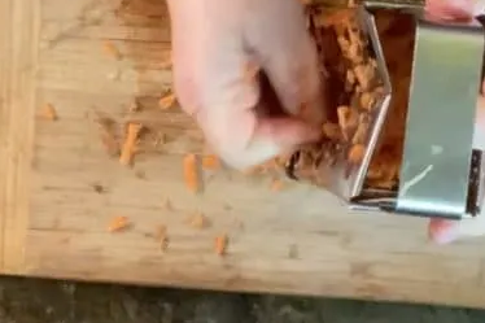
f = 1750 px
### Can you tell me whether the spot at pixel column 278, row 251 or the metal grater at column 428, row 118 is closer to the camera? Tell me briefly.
The metal grater at column 428, row 118 is closest.

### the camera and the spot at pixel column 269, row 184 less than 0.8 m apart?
no

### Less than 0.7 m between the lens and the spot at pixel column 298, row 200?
no

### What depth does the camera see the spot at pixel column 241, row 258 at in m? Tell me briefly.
Its depth is about 1.31 m.

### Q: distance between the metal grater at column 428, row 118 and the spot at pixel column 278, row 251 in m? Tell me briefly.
My estimate is 0.40 m.

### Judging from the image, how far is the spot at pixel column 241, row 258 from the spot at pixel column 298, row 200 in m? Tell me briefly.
Close to 0.06 m.

